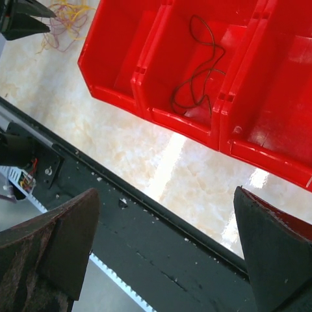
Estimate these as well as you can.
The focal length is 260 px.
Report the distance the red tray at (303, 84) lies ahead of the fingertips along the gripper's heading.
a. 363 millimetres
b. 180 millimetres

b

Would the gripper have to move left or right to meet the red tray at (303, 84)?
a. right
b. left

a

